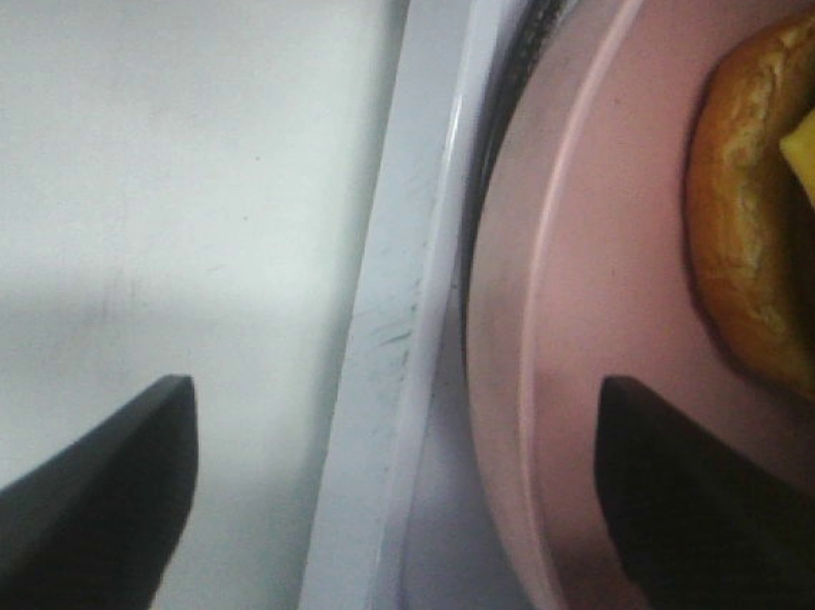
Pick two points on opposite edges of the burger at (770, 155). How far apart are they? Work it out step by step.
Actual size ≈ 9.0 cm
Endpoints: (770, 27), (770, 380)
Size in pixels = 380 − 27 = 353 px
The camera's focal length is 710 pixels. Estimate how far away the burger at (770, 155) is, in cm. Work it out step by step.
Depth = focal length × actual size ÷ size in pixels = 710 × 9.0 ÷ 353 = 18.1 cm
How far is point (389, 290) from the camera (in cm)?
16.6
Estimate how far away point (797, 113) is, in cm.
16.2
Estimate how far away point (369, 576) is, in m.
0.154
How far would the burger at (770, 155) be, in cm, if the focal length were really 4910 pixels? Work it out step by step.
Depth = focal length × actual size ÷ size in pixels = 4910 × 9.0 ÷ 353 = 125.2 cm
